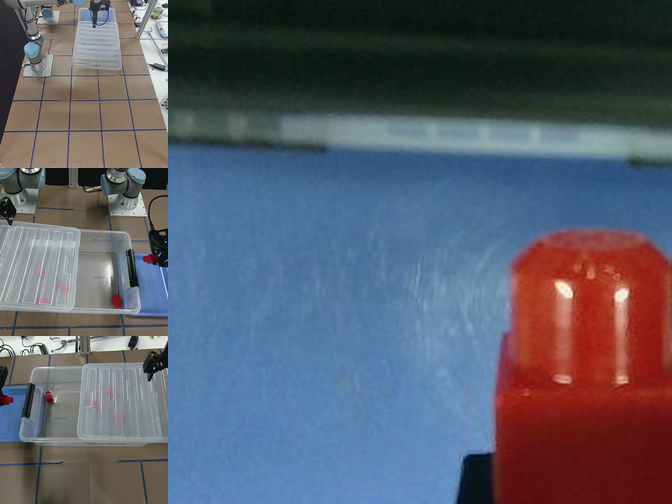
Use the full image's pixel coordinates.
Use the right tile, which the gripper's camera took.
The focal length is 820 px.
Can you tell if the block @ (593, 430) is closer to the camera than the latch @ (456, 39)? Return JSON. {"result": true}
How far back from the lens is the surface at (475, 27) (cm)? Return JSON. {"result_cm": 16.9}
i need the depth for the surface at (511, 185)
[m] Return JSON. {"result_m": 0.345}
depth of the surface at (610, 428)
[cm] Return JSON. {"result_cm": 12.7}
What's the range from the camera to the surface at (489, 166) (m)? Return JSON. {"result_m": 0.344}
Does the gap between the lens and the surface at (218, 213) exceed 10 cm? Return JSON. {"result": true}
